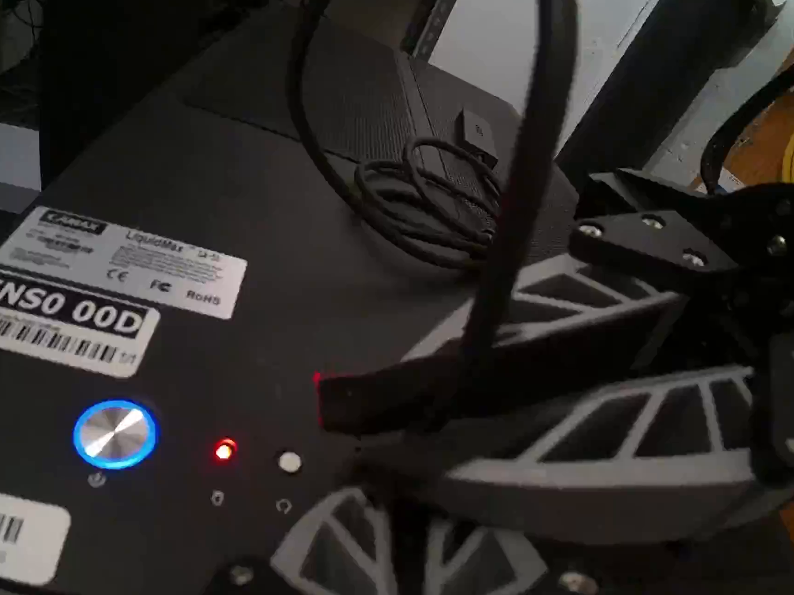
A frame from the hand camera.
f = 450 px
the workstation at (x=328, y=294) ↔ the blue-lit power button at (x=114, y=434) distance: 0.084 metres
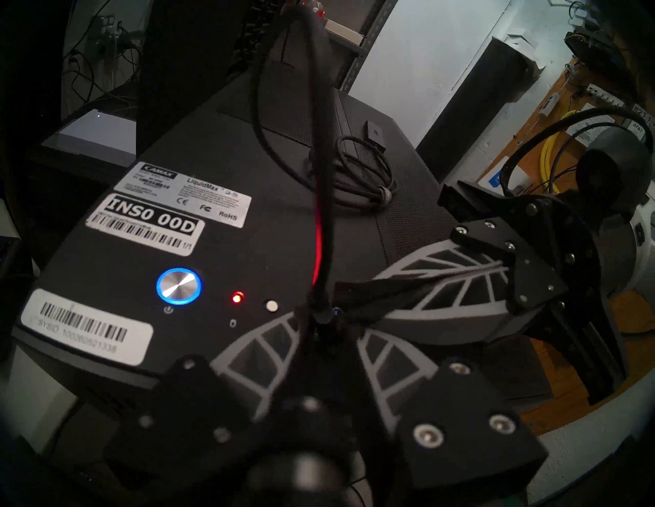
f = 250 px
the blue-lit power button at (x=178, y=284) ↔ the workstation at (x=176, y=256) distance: 0.015 metres
